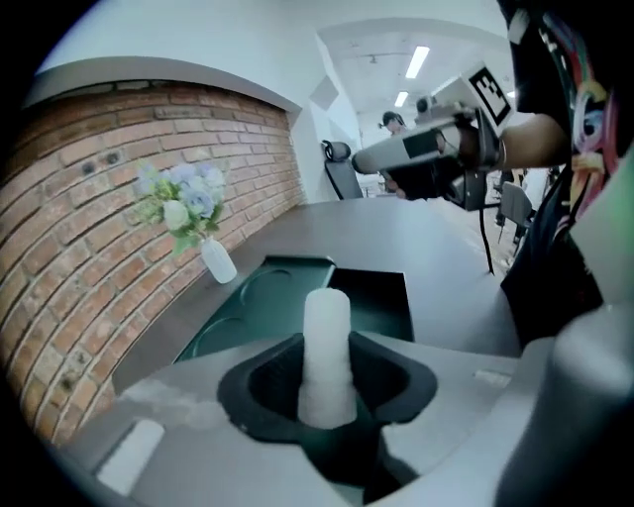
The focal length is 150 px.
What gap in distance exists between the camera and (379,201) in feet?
2.329

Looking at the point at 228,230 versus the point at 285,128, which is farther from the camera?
the point at 285,128

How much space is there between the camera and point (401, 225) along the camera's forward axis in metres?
0.451

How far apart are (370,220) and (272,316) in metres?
0.478

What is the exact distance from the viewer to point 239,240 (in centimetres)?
57.8

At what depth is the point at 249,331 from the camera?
15.5 cm

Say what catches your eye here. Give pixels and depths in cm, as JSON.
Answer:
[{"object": "cylinder", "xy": [326, 337], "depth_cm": 9.6}]

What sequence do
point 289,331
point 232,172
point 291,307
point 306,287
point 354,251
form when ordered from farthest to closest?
point 232,172 > point 354,251 > point 306,287 > point 291,307 > point 289,331

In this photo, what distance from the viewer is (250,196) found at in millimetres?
620

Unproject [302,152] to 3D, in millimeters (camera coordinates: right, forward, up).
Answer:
(-125, 939, 743)

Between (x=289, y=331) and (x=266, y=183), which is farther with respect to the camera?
(x=266, y=183)

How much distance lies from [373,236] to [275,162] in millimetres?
728

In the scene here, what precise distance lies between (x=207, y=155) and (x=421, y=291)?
0.744 m

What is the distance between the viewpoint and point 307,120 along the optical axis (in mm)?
794

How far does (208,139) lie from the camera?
0.386m

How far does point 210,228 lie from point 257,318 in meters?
0.215

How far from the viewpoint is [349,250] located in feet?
1.275

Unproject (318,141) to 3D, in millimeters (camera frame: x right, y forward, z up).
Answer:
(-11, 865, 786)
